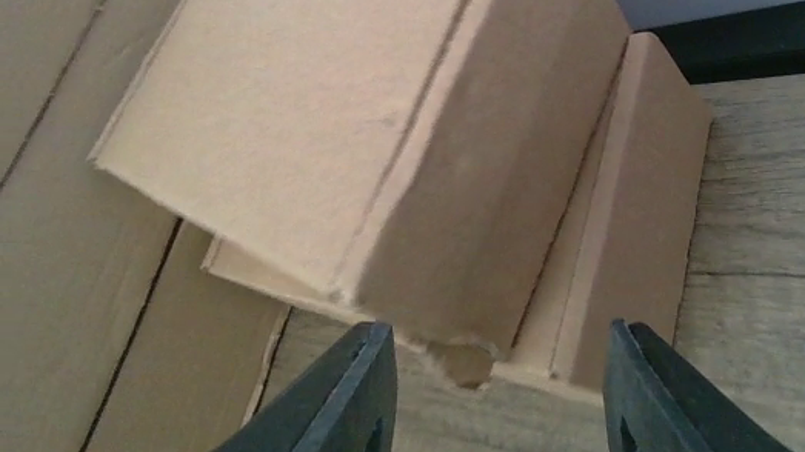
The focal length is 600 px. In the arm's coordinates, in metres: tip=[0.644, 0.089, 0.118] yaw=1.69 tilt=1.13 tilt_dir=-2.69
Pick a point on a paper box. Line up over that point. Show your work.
Paper box: pixel (370, 126)
Going straight down, the gripper lands at: (696, 431)
Offset right in the picture: about -0.023 m
Offset up in the picture: about 0.048 m
Picture right, in the arm's axes = (cos(yaw), sin(yaw)) = (cos(1.69), sin(1.69)) = (-0.119, 0.993)
Picture up, in the arm's axes = (-sin(yaw), cos(yaw)) = (-0.993, -0.119)
Move = offset right * picture right + offset up * picture up = -0.023 * (-0.119, 0.993) + 0.048 * (-0.993, -0.119) = (-0.045, -0.029) m
Target = tip + move = (0.644, 0.089) + (-0.045, -0.029) = (0.599, 0.060) m
Distance to move = sqrt((-0.045)^2 + (-0.029)^2) = 0.054 m
Lined up before moving (within 0.02 m)? 0.054 >= 0.02, so no
